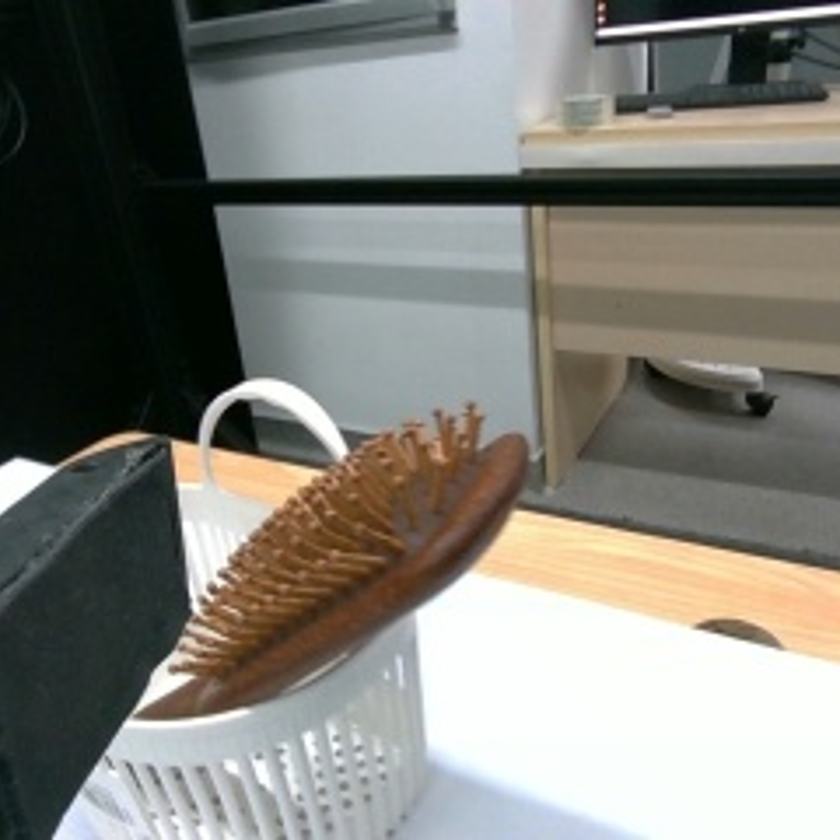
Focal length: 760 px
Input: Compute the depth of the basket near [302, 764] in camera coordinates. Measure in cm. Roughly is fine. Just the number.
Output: 24
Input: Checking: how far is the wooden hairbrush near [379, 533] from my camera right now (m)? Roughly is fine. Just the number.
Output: 0.19
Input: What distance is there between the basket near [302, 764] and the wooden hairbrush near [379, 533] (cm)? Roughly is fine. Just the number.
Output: 9
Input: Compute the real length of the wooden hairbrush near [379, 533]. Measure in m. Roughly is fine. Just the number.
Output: 0.13
